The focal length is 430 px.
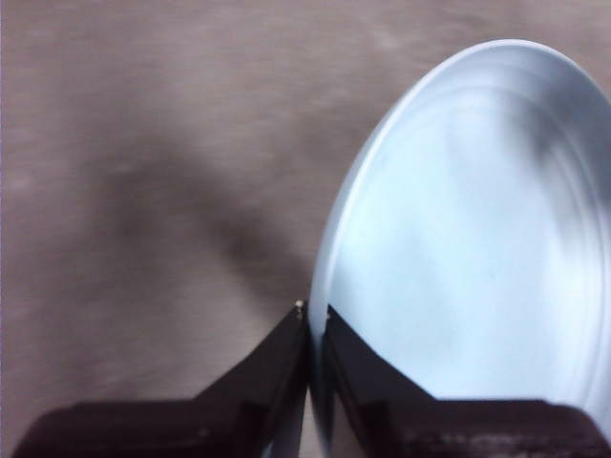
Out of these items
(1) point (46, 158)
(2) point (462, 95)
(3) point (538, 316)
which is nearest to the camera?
(2) point (462, 95)

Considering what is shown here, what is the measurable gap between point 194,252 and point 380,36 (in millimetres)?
273

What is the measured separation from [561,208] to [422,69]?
9.81 inches

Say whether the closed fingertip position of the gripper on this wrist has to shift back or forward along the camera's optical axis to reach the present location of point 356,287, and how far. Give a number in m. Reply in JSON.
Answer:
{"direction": "forward", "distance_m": 0.023}

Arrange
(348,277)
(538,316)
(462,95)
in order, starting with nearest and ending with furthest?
(348,277), (462,95), (538,316)

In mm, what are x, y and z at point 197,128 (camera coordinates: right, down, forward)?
(-94, -83, 355)

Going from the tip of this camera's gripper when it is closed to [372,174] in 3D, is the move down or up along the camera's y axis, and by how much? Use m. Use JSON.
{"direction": "up", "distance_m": 0.047}

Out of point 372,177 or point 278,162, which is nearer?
point 372,177

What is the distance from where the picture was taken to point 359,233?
0.157 meters

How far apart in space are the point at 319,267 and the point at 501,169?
0.116 meters

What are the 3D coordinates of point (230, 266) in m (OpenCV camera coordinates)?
(-0.061, 0.028, 0.321)

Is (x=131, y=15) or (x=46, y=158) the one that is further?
(x=131, y=15)

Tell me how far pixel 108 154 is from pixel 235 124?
0.331 feet

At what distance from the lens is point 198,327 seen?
304 mm

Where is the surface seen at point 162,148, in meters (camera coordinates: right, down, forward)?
(-0.119, -0.064, 0.344)

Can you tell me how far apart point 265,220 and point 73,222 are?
13.8 cm

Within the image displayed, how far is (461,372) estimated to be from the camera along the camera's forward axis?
0.184 m

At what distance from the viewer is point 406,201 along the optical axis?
6.63 inches

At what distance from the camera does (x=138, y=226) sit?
0.321m

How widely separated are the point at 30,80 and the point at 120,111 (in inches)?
2.91

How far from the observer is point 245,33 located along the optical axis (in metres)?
0.393

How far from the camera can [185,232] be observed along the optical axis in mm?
325

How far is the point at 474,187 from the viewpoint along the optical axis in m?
0.187

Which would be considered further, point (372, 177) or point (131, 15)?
point (131, 15)

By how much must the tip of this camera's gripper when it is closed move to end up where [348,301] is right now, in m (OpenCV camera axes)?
(0.013, -0.002, 0.021)

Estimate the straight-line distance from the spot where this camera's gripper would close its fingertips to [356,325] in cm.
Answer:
2.9

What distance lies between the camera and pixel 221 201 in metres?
0.337
